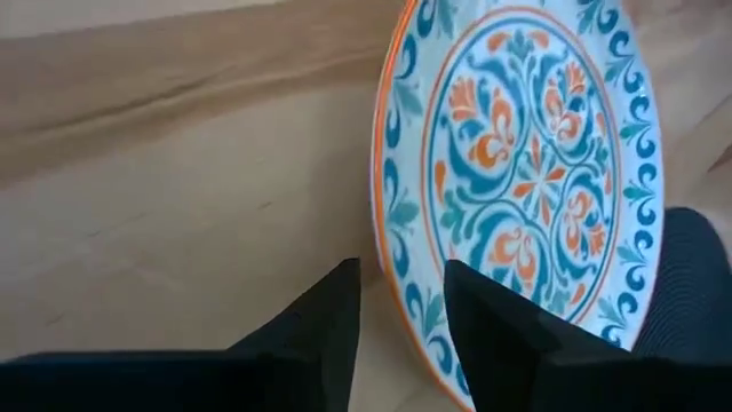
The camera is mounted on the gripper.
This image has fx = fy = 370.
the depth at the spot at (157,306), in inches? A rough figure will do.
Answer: 4
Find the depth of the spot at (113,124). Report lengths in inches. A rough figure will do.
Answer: 3
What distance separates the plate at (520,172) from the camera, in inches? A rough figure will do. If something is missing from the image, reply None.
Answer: 6
